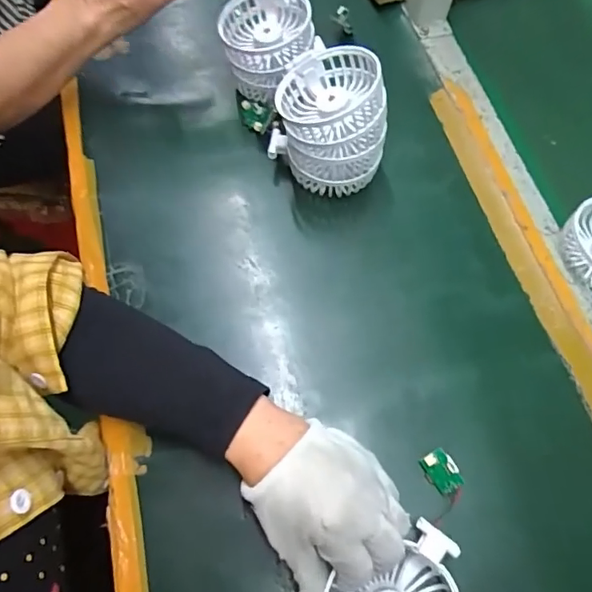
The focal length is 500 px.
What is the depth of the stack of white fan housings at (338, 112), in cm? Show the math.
Edge pixels: (338, 45), (338, 197)
Real size ≈ 14.1 cm
Apparent size = 197 - 45 = 152 px
Distance = focal length × real size / apparent size = 500 × 14.1 / 152 = 46.4 cm
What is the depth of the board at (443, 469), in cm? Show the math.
Edge pixels: (427, 453), (455, 493)
Real size ≈ 3.6 cm
Apparent size = √((455 - 427)² + (493 - 453)²) = 49 px
Distance = focal length × real size / apparent size = 500 × 3.6 / 49 = 36.7 cm
